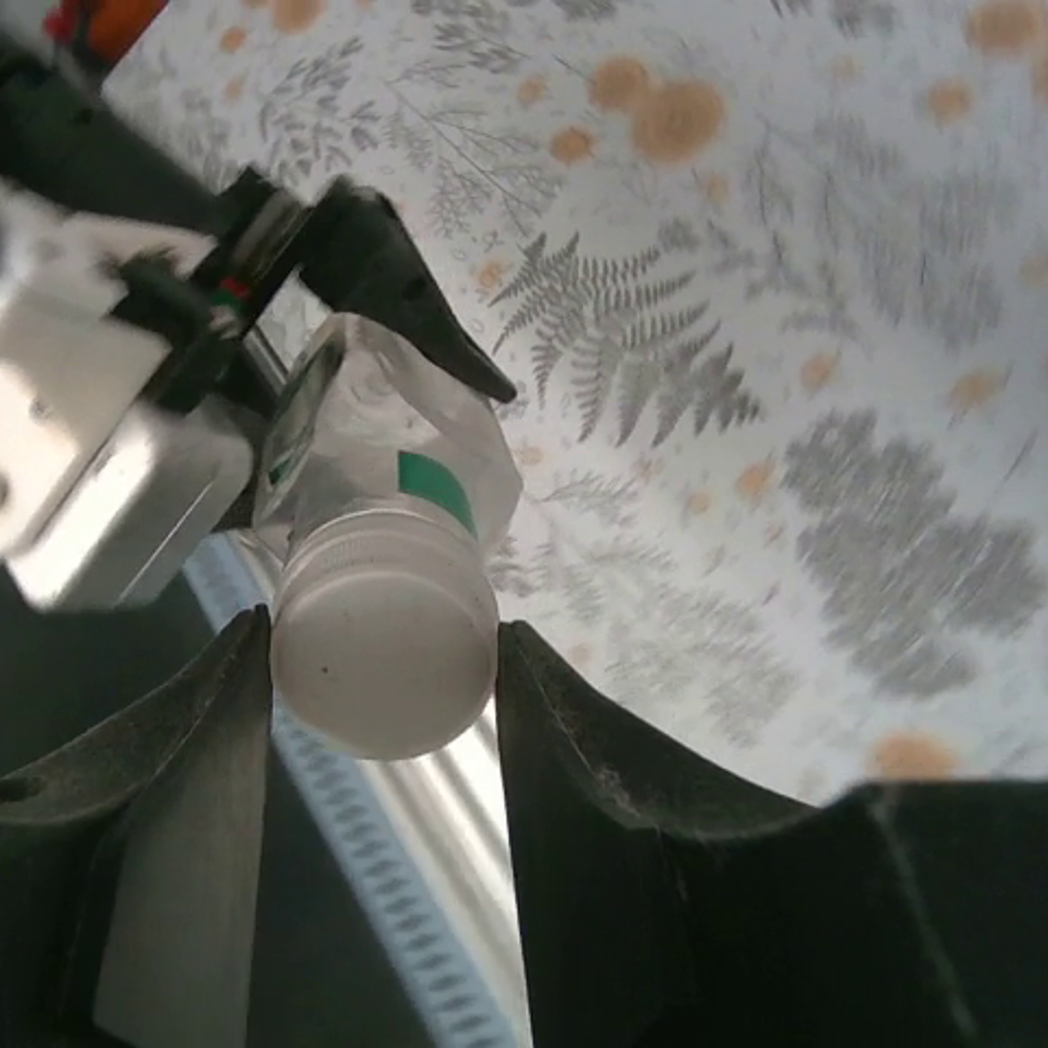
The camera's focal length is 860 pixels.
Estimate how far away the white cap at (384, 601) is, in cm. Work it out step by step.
Physical size ≈ 4.2 cm
Edges: (384, 509), (384, 758)
Size in pixels = 758 - 509 = 249 px
Depth = focal length · physical size / size in pixels = 860 · 4.2 / 249 = 14.5 cm
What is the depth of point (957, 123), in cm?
38.4
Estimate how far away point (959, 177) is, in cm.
38.2
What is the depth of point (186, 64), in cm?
61.4
